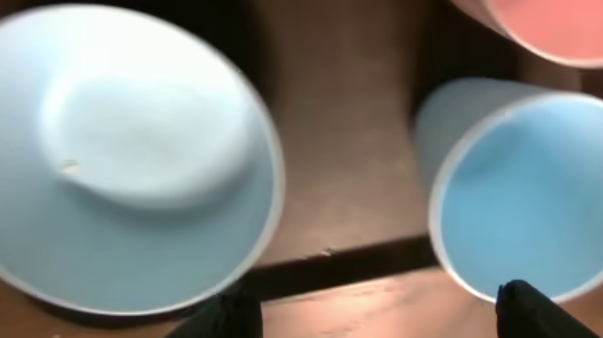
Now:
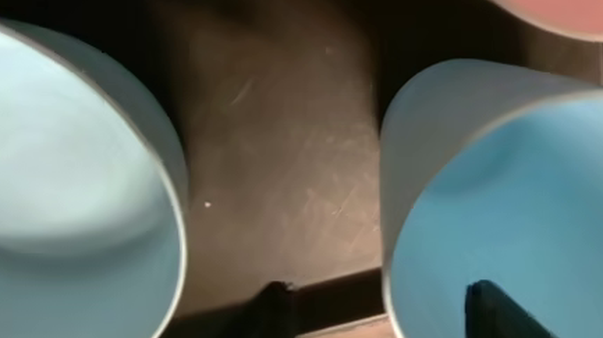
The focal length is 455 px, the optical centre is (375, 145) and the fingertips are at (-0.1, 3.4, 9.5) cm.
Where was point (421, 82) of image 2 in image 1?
[443, 92]
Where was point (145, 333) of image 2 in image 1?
[225, 274]
